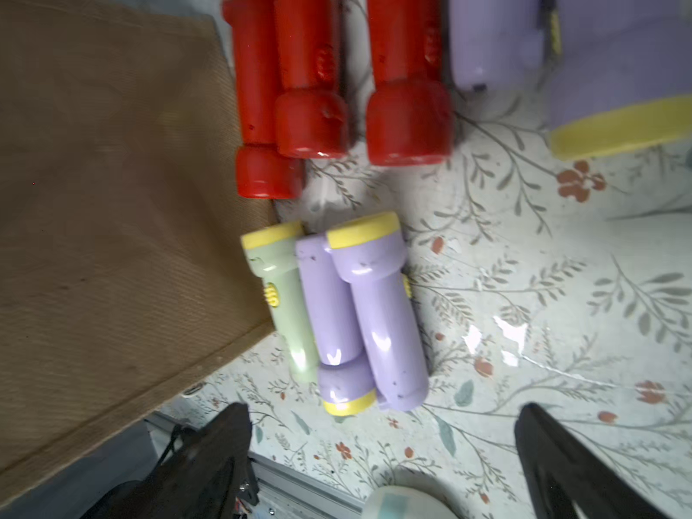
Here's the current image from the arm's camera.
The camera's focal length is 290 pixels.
The in-plane displacement between the gripper axis and the adjacent lavender flashlight at (369,251) amounts to 12 millimeters left and 15 millimeters up.
The range from the camera to the adjacent lavender flashlight at (369,251) is 168 millimeters.
